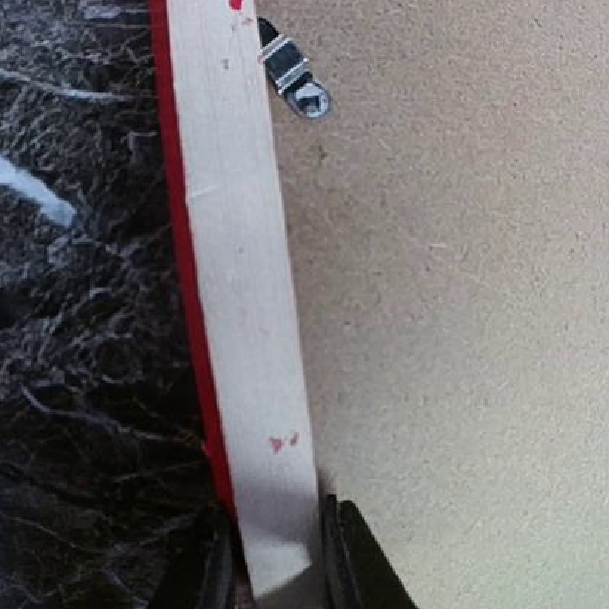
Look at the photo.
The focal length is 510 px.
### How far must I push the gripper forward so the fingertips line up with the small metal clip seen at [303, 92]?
Roughly 3.2 centimetres ahead of the tips.

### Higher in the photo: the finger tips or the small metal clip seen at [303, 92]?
In the photo, the small metal clip seen at [303, 92] appears higher than the finger tips.

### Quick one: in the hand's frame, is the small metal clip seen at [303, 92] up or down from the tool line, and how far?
The gripper should go 7.8 centimetres up.

